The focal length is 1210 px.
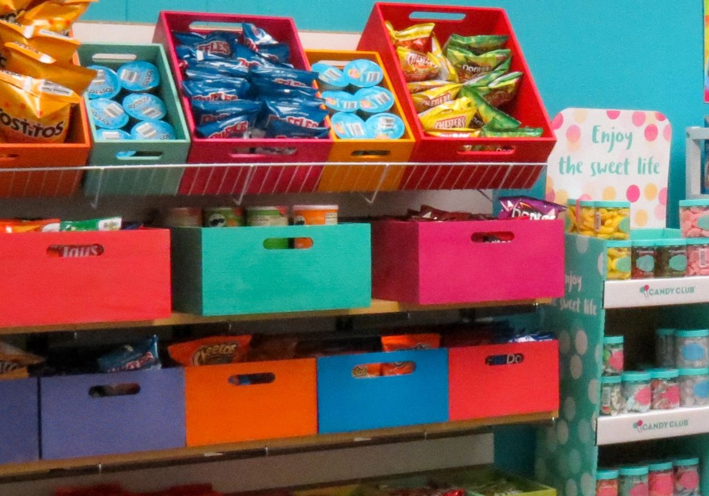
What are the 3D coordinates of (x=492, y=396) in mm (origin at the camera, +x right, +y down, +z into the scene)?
(342, 367, 2972)

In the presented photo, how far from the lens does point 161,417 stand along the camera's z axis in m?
2.65

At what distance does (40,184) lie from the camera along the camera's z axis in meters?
2.64

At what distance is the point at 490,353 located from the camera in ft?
9.71

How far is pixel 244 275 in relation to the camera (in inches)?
104

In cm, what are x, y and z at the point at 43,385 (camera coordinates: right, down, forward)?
(-65, 29, 255)

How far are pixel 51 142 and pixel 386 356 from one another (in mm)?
912

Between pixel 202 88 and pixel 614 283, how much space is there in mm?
1161

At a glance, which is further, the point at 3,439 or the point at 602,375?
the point at 602,375

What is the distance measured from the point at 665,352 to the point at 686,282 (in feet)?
0.78

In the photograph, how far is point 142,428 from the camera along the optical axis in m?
2.63

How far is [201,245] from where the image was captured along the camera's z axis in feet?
8.55

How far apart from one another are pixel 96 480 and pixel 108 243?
2.38 ft

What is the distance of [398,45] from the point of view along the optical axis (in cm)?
306

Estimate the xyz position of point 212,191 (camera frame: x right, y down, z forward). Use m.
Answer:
(-0.33, -0.13, 2.85)

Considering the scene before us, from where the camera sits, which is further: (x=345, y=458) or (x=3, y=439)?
(x=345, y=458)

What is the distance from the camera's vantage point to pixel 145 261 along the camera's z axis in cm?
256

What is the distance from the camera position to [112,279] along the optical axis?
2.52 meters

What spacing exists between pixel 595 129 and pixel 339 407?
1.20 m

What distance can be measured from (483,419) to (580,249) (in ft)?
1.78
